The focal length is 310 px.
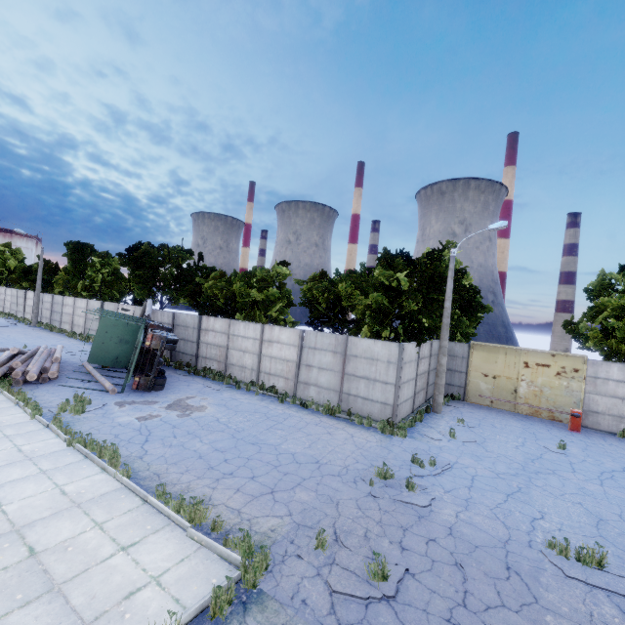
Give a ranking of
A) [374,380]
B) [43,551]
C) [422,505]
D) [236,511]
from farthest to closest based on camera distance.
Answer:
[374,380] → [422,505] → [236,511] → [43,551]

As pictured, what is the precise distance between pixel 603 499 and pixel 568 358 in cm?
1034

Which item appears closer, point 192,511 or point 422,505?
point 192,511

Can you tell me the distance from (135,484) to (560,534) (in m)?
10.3

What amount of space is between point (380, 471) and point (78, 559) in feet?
23.6

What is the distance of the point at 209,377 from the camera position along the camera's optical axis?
19.3 meters

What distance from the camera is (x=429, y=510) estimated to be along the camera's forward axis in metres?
7.99

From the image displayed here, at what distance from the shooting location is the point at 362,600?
5.25 m

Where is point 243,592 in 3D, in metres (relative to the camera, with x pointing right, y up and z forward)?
(-1.14, -4.63, 5.17)

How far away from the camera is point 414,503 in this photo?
796 cm

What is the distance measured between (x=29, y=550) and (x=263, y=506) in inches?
170

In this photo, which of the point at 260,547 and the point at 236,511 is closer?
the point at 260,547

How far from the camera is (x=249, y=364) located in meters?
18.9

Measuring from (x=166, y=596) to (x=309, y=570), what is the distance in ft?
7.86

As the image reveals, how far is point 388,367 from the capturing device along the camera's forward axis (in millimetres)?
14352

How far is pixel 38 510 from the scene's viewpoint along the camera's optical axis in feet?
21.5

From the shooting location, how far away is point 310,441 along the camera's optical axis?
37.6 feet

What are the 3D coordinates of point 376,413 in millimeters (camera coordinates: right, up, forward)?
(2973, -4697, 14523)

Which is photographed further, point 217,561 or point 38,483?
point 38,483

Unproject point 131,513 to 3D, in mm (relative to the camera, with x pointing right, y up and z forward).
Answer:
(-3920, -4342, 6762)

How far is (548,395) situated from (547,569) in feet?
47.8

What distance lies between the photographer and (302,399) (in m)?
16.8

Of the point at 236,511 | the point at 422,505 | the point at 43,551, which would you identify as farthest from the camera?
the point at 422,505
